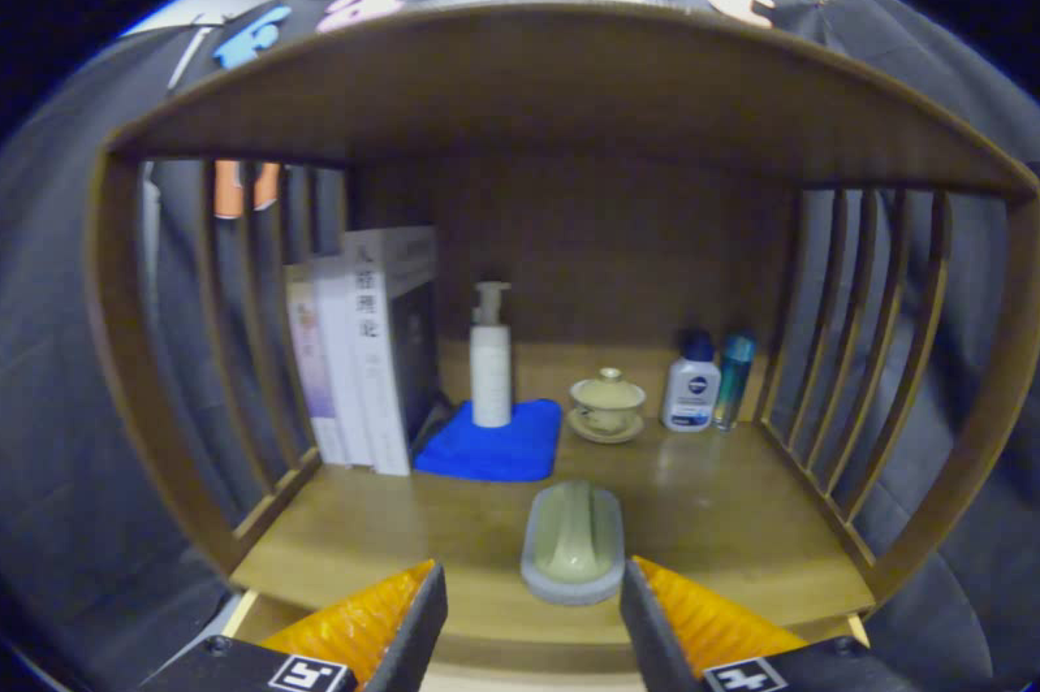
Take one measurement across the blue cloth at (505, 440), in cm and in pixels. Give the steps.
Real size: about 13.1 cm
Edge pixels: (430, 440), (556, 440)
Size in the image = 556 - 430 = 126 px
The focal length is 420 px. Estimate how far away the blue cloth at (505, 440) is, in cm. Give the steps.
Distance from the camera = focal length * real size / size in the image = 420 * 13.1 / 126 = 43.7 cm
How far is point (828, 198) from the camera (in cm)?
32.5
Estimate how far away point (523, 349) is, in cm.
50.0
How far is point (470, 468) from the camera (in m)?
0.40
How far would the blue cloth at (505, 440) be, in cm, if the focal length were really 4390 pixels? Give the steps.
Distance from the camera = focal length * real size / size in the image = 4390 * 13.1 / 126 = 456.4 cm
